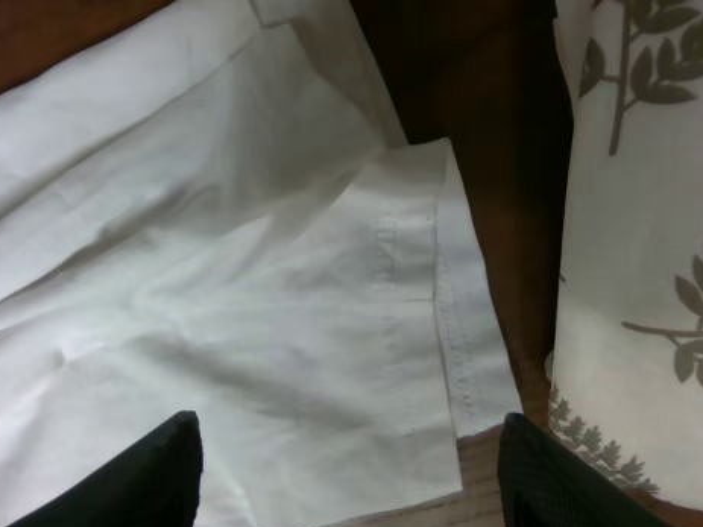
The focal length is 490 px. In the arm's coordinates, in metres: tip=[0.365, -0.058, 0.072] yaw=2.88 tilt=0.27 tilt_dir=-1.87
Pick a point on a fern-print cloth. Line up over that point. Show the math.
Fern-print cloth: pixel (696, 404)
Where the gripper would land: (347, 332)
Gap right in the picture ≈ 0.094 m
Gap up in the picture ≈ -0.006 m
Picture right, in the arm's axes = (cos(yaw), sin(yaw)) = (cos(2.88), sin(2.88)) = (-0.966, 0.259)
Picture up, in the arm's axes = (-sin(yaw), cos(yaw)) = (-0.259, -0.966)
Move = gap right × picture right + gap up × picture up = 0.094 × (-0.966, 0.259) + (-0.006) × (-0.259, -0.966) = (-0.089, 0.030) m
New position = tip + move = (0.365, -0.058) + (-0.089, 0.030) = (0.276, -0.028) m
Distance to move = √((-0.089)² + 0.030²) = 0.094 m
Lined up before moving (within 0.02 m)? 0.094 ≥ 0.02, so no
